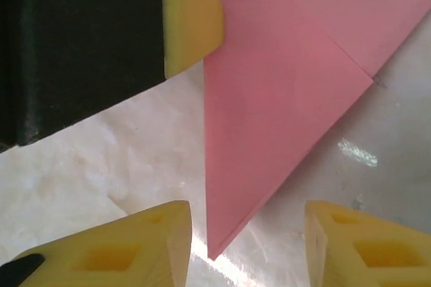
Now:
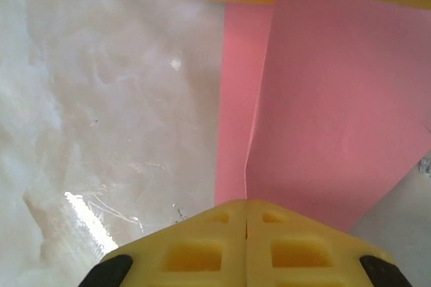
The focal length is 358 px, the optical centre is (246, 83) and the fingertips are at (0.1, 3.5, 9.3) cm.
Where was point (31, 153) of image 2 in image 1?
[102, 165]
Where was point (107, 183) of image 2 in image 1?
[157, 166]
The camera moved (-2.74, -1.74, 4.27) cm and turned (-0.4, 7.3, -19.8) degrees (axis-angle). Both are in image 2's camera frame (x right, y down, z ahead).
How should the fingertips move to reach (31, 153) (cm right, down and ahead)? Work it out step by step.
Match in image 1: (102, 165)
Lens distortion: small
With the camera's turn undone = (102, 165) rotated by (0.4, -7.3, 19.8) degrees = (26, 103)
Shift in y = 103 - 153 = -50 px
Pixels from centre = 103 - 83 = 20 px
Depth = (focal length * move down - pixels from centre * move ahead) / shift = (358 * (-1.74) - 20 * 4.27) / (-50) = (-622.92 - 85.4) / (-50) = -708.32 / (-50) = 14.2 cm
Right of the camera ~ -8.7 cm
Down from the camera ~ 2.8 cm
From the fingertips = (right, down, depth) - fingertips = (-8.7, 2.8, 14.2) - (0.1, 3.5, 9.3) = (-8.8, -0.7, 4.9) cm
Between the fingers? no
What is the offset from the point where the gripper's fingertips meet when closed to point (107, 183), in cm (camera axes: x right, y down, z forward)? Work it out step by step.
Match in image 1: (157, 166)
Lens distortion: small
With the camera's turn undone = (157, 166) rotated by (0.4, -7.3, 19.8) degrees = (84, 123)
Shift in y = 123 - 183 = -60 px
Pixels from centre = 123 - 83 = 40 px
Depth = (focal length * move down - pixels from centre * move ahead) / shift = (358 * (-1.74) - 40 * 4.27) / (-60) = (-622.92 - 170.8) / (-60) = -793.72 / (-60) = 13.2 cm
Right of the camera = (x - centre x) * depth / focal length = (107 - 246) * 13.2 / 358 = -5.1 cm
Down from the camera = (y - centre y) * depth / focal length = (183 - 83) * 13.2 / 358 = 3.7 cm
From the fingertips = (right, down, depth) - fingertips = (-5.1, 3.7, 13.2) - (0.1, 3.5, 9.3) = (-5.2, 0.2, 3.9) cm
Between the fingers? no
